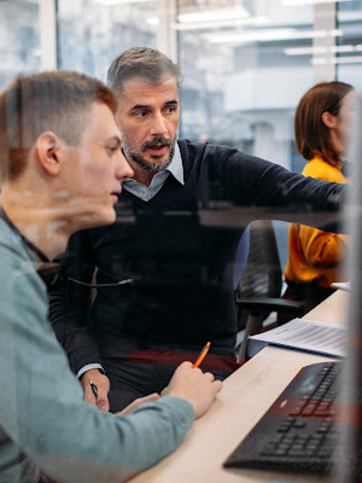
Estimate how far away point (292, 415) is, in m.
0.767
